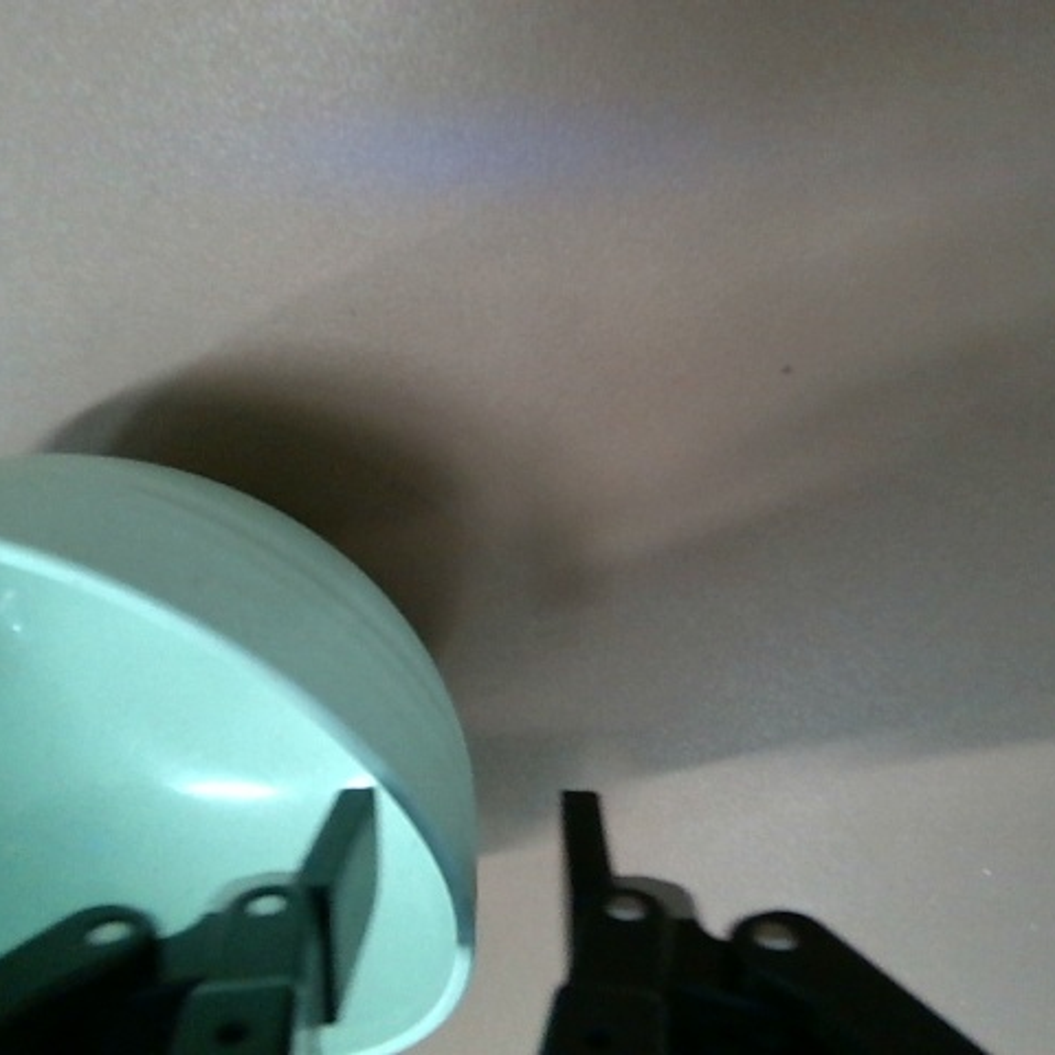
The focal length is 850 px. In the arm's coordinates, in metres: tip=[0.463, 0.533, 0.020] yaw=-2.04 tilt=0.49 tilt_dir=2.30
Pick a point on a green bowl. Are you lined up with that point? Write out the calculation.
Green bowl: pixel (110, 682)
Where the gripper would land: (472, 840)
Error right in the picture: about -0.085 m
Error up in the picture: about 0.012 m
Picture right, in the arm's axes = (cos(yaw), sin(yaw)) = (cos(-2.04), sin(-2.04)) = (-0.452, -0.892)
Picture up, in the arm's axes = (-sin(yaw), cos(yaw)) = (0.892, -0.452)
Move = error right * picture right + error up * picture up = -0.085 * (-0.452, -0.892) + 0.012 * (0.892, -0.452) = (0.049, 0.070) m
Goal = tip + move = (0.463, 0.533) + (0.049, 0.070) = (0.512, 0.603) m
Distance to move = sqrt(0.049^2 + 0.070^2) = 0.085 m
Lined up (within 0.02 m)? 0.085 >= 0.02, so no
